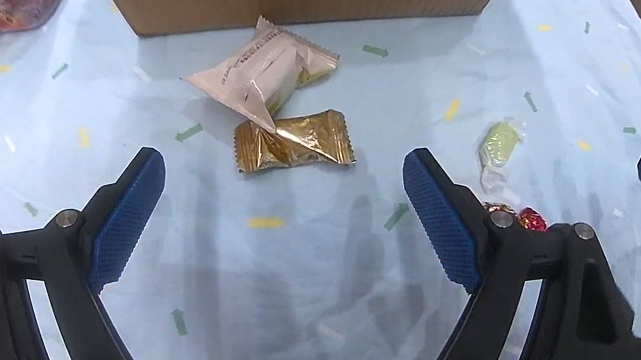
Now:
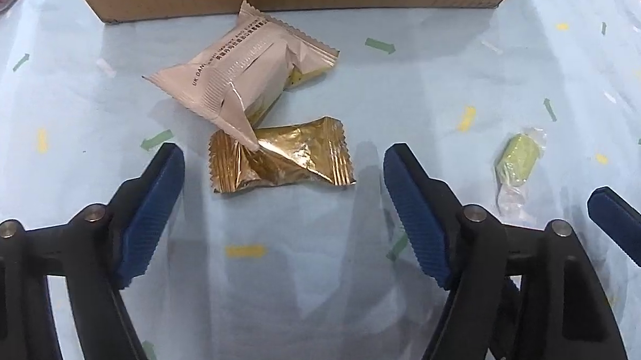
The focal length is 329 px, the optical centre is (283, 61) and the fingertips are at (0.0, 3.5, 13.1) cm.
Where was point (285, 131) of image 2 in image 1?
[297, 121]
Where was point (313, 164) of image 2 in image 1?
[320, 146]
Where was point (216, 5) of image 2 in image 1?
[236, 20]
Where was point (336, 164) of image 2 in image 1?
[339, 147]
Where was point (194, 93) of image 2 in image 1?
[223, 90]
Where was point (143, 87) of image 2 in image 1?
[177, 89]
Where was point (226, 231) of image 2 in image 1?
[248, 206]
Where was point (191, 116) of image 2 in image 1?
[219, 110]
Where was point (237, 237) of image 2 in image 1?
[257, 210]
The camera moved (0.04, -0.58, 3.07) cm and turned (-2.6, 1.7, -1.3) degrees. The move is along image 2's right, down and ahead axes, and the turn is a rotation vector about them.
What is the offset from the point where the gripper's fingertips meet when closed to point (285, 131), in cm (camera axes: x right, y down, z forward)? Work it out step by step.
In image 1: (297, 121)
Lens distortion: small
Corrected for the turn = (297, 121) rotated by (2.6, -1.7, 1.3) degrees = (286, 106)
Parallax in y = 106 - 131 = -25 px
Pixels from centre = 106 - 61 = 45 px
Depth = (focal length * move down - pixels from centre * move ahead) / parallax = (329 * (-0.58) - 45 * 3.07) / (-25) = (-190.82 - 138.15) / (-25) = -328.97 / (-25) = 13.2 cm
Right of the camera = (x - centre x) * depth / focal length = (285 - 283) * 13.2 / 329 = 0.1 cm
Down from the camera = (y - centre y) * depth / focal length = (131 - 61) * 13.2 / 329 = 2.8 cm
Offset = (right, down, depth) - fingertips = (0.1, 2.8, 13.2) - (0.0, 3.5, 13.1) = (0.1, -0.7, 0.1) cm
Between the fingers? yes
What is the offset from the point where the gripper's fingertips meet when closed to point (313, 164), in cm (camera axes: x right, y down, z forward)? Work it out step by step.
In image 1: (320, 146)
Lens distortion: small
Corrected for the turn = (320, 146) rotated by (2.6, -1.7, 1.3) degrees = (308, 131)
Parallax in y = 131 - 164 = -33 px
Pixels from centre = 131 - 61 = 70 px
Depth = (focal length * move down - pixels from centre * move ahead) / parallax = (329 * (-0.58) - 70 * 3.07) / (-33) = (-190.82 - 214.9) / (-33) = -405.72 / (-33) = 12.3 cm
Right of the camera: about 1.1 cm
Down from the camera: about 4.0 cm
Offset = (right, down, depth) - fingertips = (1.1, 4.0, 12.3) - (0.0, 3.5, 13.1) = (1.1, 0.5, -0.8) cm
Between the fingers? yes
